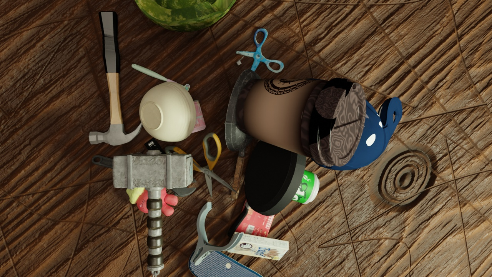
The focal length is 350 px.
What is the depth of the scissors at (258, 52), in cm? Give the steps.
Edges: (253, 35), (283, 69)
True span across the view ~ 11.9 cm
Span in pixels = sqrt((283 - 253)**2 + (69 - 35)**2) = 45 px
Distance from the camera = focal length * true span / span in pixels = 350 * 11.9 / 45 = 92.6 cm
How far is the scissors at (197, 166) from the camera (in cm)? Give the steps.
Edges: (215, 133), (235, 193)
True span across the view ~ 16.0 cm
Span in pixels = sqrt((235 - 215)**2 + (193 - 133)**2) = 63 px
Distance from the camera = focal length * true span / span in pixels = 350 * 16.0 / 63 = 88.9 cm
